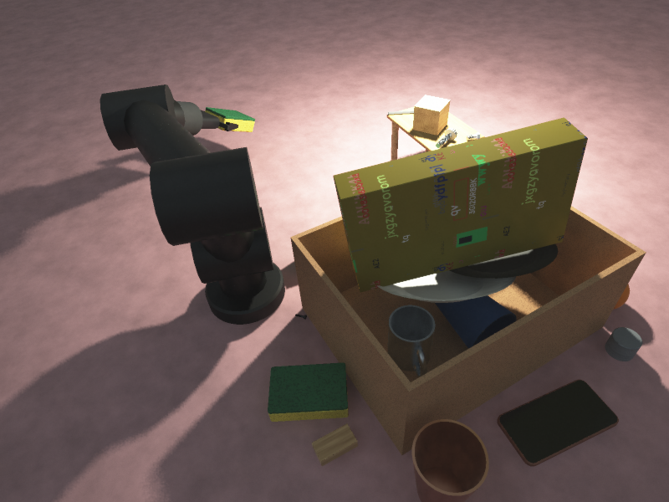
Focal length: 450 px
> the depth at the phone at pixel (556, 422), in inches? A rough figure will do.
25 inches
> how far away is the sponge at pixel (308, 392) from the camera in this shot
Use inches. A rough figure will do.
26 inches
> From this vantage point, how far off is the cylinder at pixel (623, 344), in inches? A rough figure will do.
27 inches
